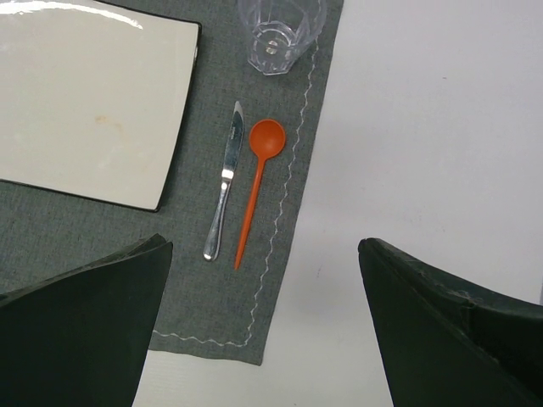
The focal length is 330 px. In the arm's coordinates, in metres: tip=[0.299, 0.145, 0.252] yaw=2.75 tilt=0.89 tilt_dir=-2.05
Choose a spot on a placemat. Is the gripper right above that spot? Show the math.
Placemat: at (215, 313)
Going straight down, the gripper lands at: (245, 219)
Gap right in the picture ~ -0.033 m
Gap up in the picture ~ -0.108 m
Picture right, in the arm's axes = (cos(yaw), sin(yaw)) = (cos(2.75), sin(2.75)) = (-0.924, 0.382)
Picture up, in the arm's axes = (-sin(yaw), cos(yaw)) = (-0.382, -0.924)
Move = gap right * picture right + gap up * picture up = -0.033 * (-0.924, 0.382) + (-0.108) * (-0.382, -0.924) = (0.072, 0.087) m
New position = tip + move = (0.299, 0.145) + (0.072, 0.087) = (0.371, 0.232) m
Distance to move = sqrt(0.072**2 + 0.087**2) = 0.113 m
Lined up (within 0.02 m)? 0.113 >= 0.02, so no
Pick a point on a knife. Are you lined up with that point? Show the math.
Knife: at (236, 127)
Going straight down, the gripper lands at: (245, 219)
Gap right in the picture ~ -0.011 m
Gap up in the picture ~ 0.108 m
Picture right, in the arm's axes = (cos(yaw), sin(yaw)) = (cos(2.75), sin(2.75)) = (-0.924, 0.382)
Picture up, in the arm's axes = (-sin(yaw), cos(yaw)) = (-0.382, -0.924)
Move = gap right * picture right + gap up * picture up = -0.011 * (-0.924, 0.382) + 0.108 * (-0.382, -0.924) = (-0.031, -0.104) m
New position = tip + move = (0.299, 0.145) + (-0.031, -0.104) = (0.268, 0.041) m
Distance to move = sqrt((-0.031)**2 + (-0.104)**2) = 0.109 m
Lined up (within 0.02 m)? 0.109 >= 0.02, so no
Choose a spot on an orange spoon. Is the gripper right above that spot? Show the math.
Orange spoon: at (266, 137)
Going straight down, the gripper lands at: (245, 219)
Gap right in the picture ~ 0.025 m
Gap up in the picture ~ 0.095 m
Picture right, in the arm's axes = (cos(yaw), sin(yaw)) = (cos(2.75), sin(2.75)) = (-0.924, 0.382)
Picture up, in the arm's axes = (-sin(yaw), cos(yaw)) = (-0.382, -0.924)
Move = gap right * picture right + gap up * picture up = 0.025 * (-0.924, 0.382) + 0.095 * (-0.382, -0.924) = (-0.059, -0.078) m
New position = tip + move = (0.299, 0.145) + (-0.059, -0.078) = (0.240, 0.067) m
Distance to move = sqrt((-0.059)**2 + (-0.078)**2) = 0.098 m
Lined up (within 0.02 m)? 0.098 >= 0.02, so no
